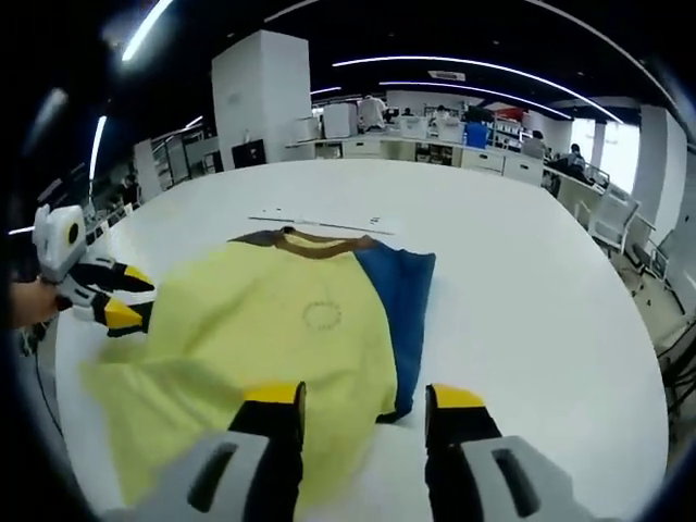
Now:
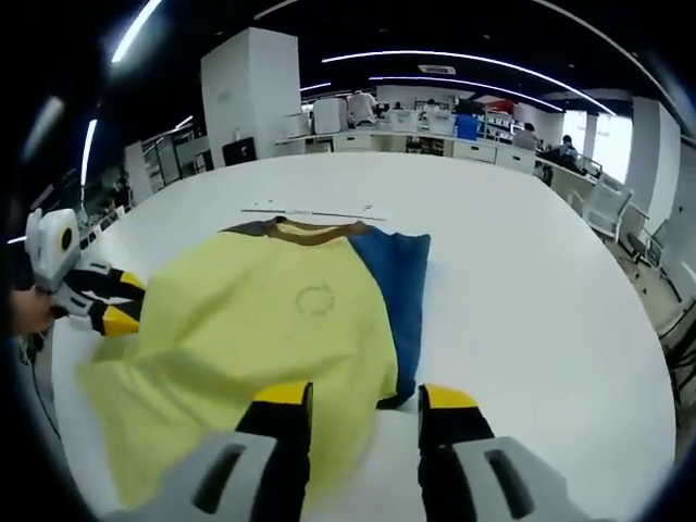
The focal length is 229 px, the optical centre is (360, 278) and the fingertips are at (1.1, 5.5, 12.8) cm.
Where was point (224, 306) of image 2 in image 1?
[233, 315]
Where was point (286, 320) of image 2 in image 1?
[293, 333]
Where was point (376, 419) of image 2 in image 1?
[375, 432]
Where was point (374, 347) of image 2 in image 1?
[376, 363]
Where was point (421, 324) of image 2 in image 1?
[422, 342]
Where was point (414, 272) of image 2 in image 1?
[418, 290]
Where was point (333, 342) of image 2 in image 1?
[337, 356]
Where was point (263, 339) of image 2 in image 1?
[270, 352]
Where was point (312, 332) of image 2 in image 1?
[318, 346]
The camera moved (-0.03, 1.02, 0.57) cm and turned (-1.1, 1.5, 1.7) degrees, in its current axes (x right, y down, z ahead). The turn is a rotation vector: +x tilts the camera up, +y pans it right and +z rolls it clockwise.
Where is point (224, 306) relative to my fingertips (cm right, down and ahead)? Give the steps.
Match in image 1: (233, 315)
Lens distortion: too large to triangulate
Depth by eye ≈ 17.5 cm
Right of the camera ≈ -12.0 cm
Down from the camera ≈ 2.5 cm
From the fingertips = (right, down, depth) − fingertips = (-12.0, 2.5, 17.5) − (1.1, 5.5, 12.8) = (-13.1, -3.0, 4.7) cm
Between the fingers? no
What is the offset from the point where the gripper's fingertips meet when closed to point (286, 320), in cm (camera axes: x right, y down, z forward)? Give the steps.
Match in image 1: (293, 333)
Lens distortion: too large to triangulate
Depth by eye ≈ 17.1 cm
Right of the camera ≈ -5.8 cm
Down from the camera ≈ 3.3 cm
From the fingertips = (right, down, depth) − fingertips = (-5.8, 3.3, 17.1) − (1.1, 5.5, 12.8) = (-6.9, -2.2, 4.3) cm
Between the fingers? no
